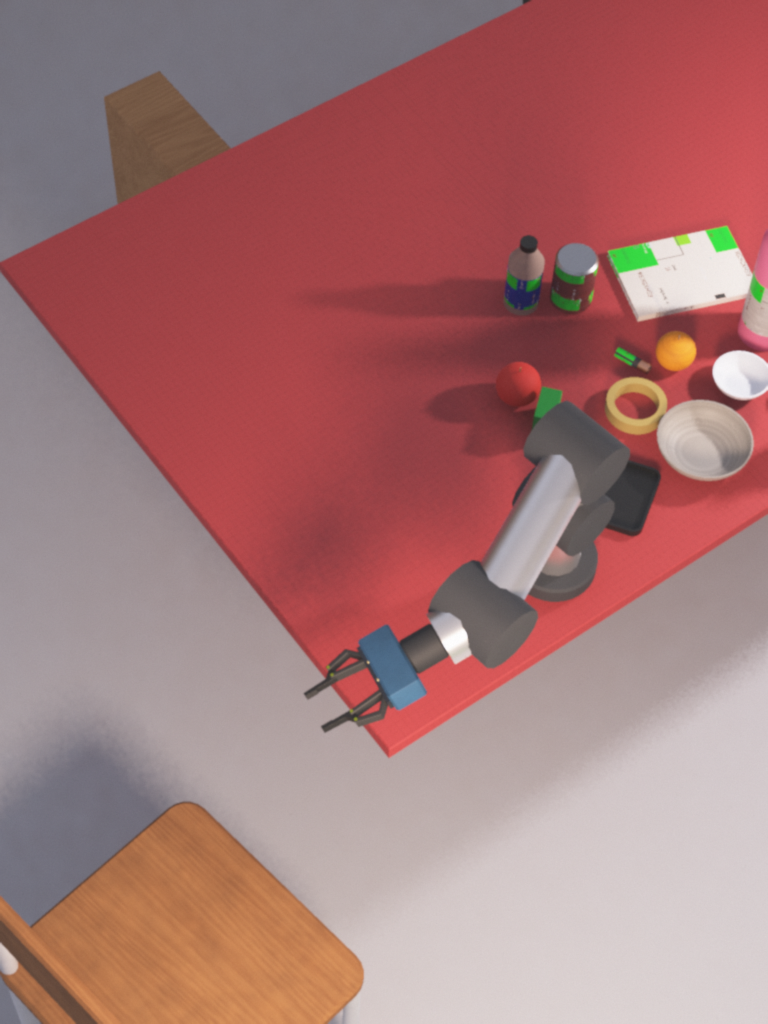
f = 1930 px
the point at 484,505 camera range (feet): 10
the bottle at 524,277 range from camera (feet): 11
measured depth of the bowl at 741,375 (feet): 11
range to the point at 557,438 (feet): 9
